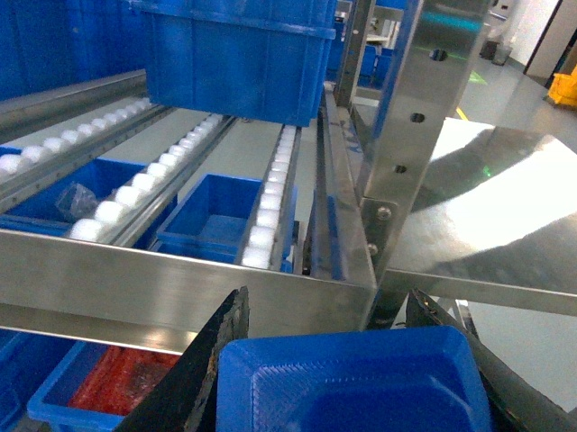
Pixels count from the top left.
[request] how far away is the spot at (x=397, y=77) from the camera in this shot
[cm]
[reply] 27.6 cm from the camera.
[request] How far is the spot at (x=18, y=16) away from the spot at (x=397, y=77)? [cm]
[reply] About 58.9 cm.
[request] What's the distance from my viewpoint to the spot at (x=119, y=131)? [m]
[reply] 0.592 m, roughly.
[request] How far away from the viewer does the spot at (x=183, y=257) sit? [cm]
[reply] The depth is 25.1 cm.
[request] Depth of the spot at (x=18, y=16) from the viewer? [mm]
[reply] 540 mm or so.
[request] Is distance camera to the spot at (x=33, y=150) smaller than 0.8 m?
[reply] yes
